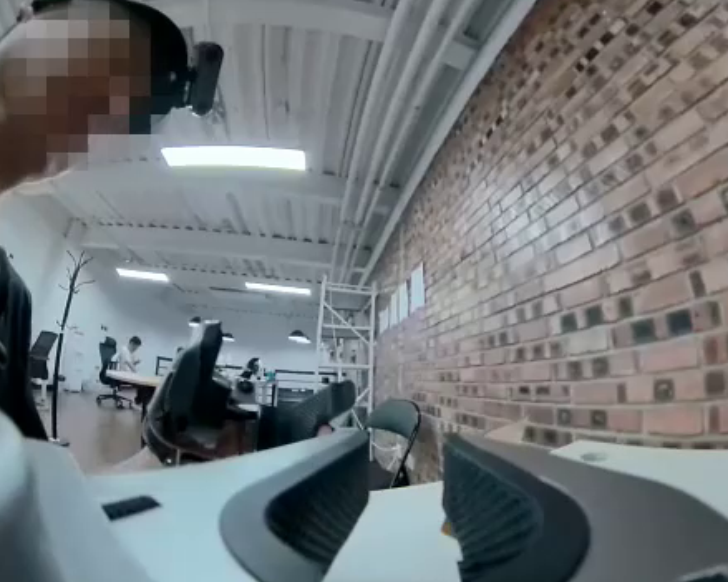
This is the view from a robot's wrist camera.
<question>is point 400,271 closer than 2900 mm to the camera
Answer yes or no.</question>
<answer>yes</answer>
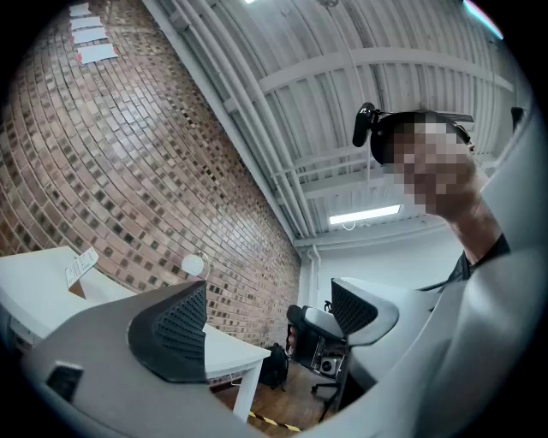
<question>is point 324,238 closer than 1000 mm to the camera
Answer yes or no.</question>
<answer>no</answer>
